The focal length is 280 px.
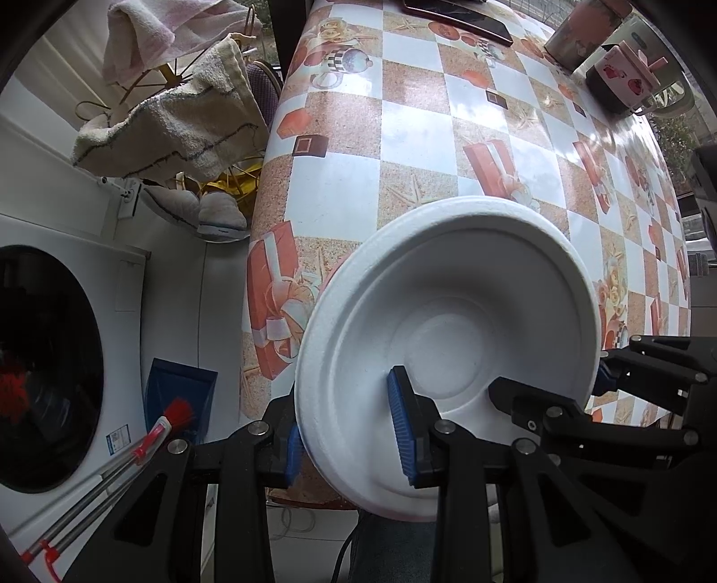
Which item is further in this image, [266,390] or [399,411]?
[266,390]

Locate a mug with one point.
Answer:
(623, 76)

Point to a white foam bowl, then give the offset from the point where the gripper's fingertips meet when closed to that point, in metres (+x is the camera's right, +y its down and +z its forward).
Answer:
(448, 323), offset (0.046, -0.026, -0.005)

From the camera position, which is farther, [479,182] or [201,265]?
[201,265]

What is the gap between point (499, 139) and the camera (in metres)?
0.19

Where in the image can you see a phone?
(456, 17)

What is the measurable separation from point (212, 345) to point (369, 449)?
2.317ft

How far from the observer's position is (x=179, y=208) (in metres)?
0.48

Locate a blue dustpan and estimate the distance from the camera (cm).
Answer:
(179, 390), 65.0 cm

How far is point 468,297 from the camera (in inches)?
4.84

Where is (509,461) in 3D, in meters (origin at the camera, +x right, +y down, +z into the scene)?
(0.046, 0.045, 0.061)

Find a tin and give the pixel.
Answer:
(582, 27)

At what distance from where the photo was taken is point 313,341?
0.08 meters

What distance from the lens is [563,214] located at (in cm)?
19.0

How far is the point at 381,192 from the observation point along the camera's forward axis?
0.18m

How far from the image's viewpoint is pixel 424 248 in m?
0.09

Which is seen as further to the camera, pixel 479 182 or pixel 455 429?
pixel 479 182

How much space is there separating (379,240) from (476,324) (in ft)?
0.25

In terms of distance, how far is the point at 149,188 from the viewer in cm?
40.8

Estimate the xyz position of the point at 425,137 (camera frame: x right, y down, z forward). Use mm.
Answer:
(58, -132, 184)

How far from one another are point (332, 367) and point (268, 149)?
186 millimetres

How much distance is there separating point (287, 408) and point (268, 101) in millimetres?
650

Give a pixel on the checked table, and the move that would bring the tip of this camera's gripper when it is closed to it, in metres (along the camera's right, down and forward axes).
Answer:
(416, 134), offset (0.051, -0.169, 0.052)
